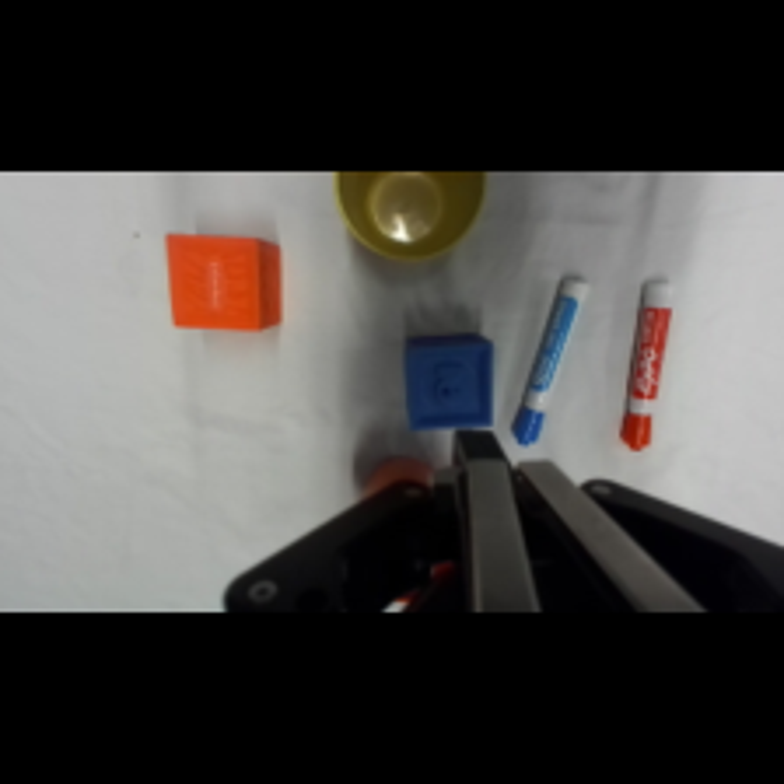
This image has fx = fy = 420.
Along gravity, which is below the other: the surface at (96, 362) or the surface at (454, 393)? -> The surface at (96, 362).
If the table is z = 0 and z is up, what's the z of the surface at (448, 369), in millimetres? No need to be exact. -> 49 mm.
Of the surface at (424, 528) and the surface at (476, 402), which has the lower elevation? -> The surface at (476, 402).
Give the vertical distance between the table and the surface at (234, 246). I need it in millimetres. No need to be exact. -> 50 mm.
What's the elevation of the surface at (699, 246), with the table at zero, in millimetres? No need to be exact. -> 0 mm.
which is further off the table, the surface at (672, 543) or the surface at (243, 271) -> The surface at (672, 543).
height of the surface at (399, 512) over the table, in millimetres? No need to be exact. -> 231 mm.
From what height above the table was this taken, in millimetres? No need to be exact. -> 325 mm.
